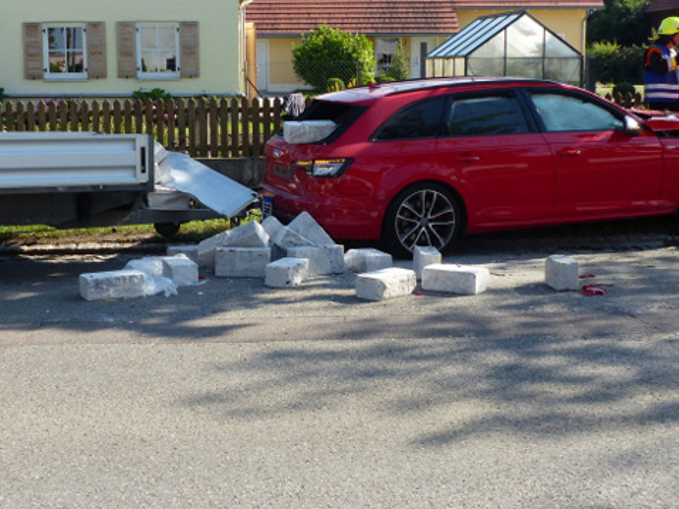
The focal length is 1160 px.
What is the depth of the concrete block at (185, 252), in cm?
1064.5
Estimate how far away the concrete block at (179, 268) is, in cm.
976.6
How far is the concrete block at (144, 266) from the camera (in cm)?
954.7
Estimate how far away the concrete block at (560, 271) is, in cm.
935.9
